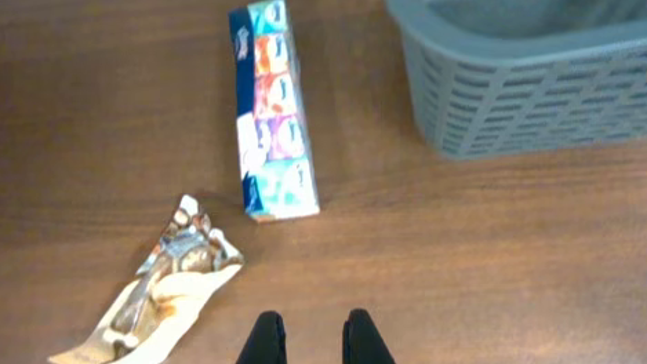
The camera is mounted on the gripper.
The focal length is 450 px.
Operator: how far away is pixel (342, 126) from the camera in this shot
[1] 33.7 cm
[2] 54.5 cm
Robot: 2
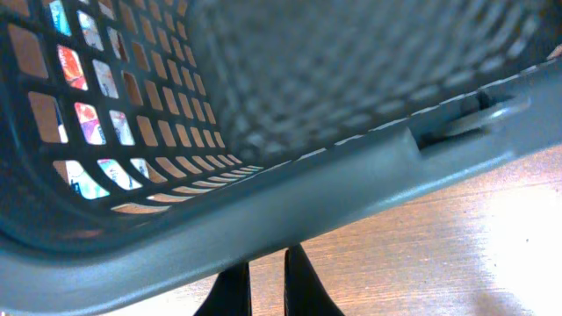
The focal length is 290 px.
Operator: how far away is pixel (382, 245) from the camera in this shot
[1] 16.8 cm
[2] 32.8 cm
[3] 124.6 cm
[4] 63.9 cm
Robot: 2
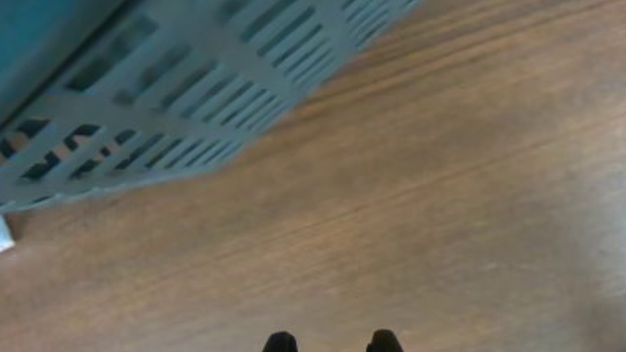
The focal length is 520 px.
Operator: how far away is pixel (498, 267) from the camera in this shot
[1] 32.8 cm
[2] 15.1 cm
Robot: 1
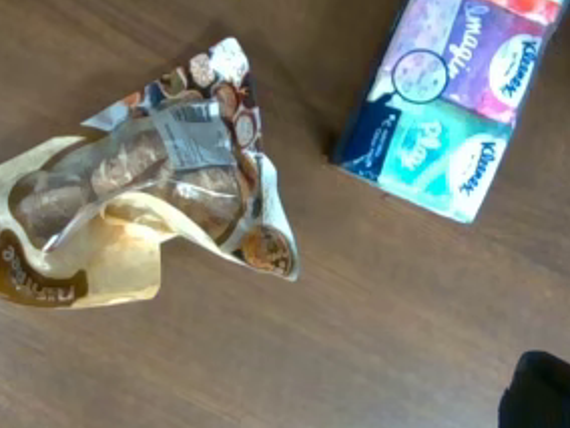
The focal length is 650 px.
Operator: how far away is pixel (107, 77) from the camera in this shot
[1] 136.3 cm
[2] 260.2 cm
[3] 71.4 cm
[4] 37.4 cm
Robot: 4
